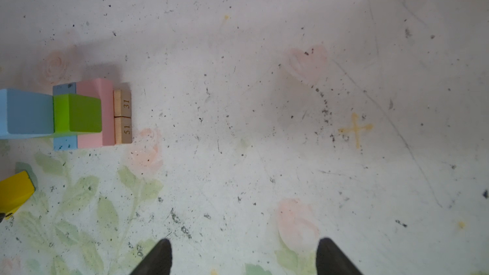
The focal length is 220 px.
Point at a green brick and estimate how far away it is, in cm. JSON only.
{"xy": [77, 109], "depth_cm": 17.9}
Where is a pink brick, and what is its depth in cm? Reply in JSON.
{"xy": [96, 87], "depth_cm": 20.4}
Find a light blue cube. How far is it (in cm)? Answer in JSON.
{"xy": [62, 143], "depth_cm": 21.0}
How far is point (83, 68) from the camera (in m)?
0.246
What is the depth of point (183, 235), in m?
0.210
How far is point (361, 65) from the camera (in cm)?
18.1
